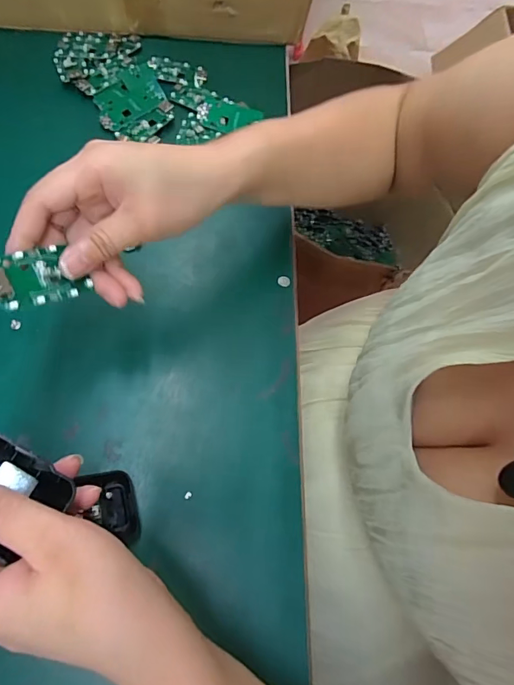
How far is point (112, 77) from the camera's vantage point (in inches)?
16.61

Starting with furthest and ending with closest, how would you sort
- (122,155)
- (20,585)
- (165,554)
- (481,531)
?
(165,554)
(122,155)
(481,531)
(20,585)

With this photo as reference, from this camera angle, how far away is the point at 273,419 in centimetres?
32.2

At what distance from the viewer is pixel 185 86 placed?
17.30 inches

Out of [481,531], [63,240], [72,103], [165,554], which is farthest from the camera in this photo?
[72,103]

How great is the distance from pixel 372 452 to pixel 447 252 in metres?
0.12

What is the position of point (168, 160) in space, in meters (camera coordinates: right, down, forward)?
(-0.049, -0.097, 0.220)

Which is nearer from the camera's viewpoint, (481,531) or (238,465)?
(481,531)

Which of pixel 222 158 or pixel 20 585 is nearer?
pixel 20 585

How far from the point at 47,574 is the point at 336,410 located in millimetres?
230

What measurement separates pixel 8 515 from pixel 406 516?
0.18 metres

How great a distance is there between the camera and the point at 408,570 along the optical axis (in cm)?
23.5

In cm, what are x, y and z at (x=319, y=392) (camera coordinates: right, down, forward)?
(4.4, 3.9, 35.3)

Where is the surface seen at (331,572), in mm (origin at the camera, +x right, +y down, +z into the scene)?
(46, 157, 310)

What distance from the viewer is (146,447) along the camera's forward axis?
0.971ft

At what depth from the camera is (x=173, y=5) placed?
0.44 m

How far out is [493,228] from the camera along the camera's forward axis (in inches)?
8.77

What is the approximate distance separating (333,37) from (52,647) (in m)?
1.33

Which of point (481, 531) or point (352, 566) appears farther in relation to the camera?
point (352, 566)

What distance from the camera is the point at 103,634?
0.16 metres

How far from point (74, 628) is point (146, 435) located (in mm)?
147

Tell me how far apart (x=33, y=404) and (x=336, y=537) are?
23.9 centimetres

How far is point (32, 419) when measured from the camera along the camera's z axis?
29.8 centimetres
